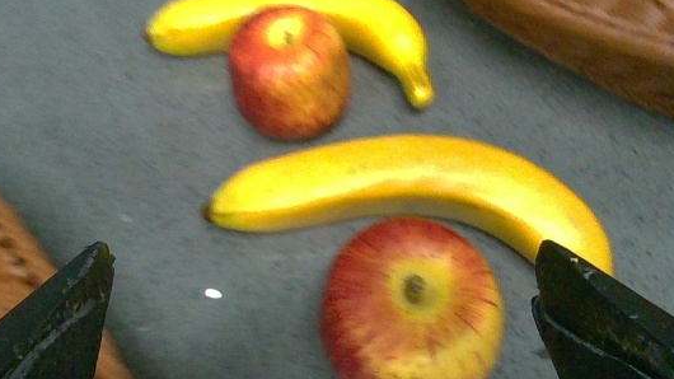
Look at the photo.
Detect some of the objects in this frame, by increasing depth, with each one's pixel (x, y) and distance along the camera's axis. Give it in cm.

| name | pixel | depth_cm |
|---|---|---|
| yellow banana | [502, 193] | 23.3 |
| red apple | [289, 66] | 25.7 |

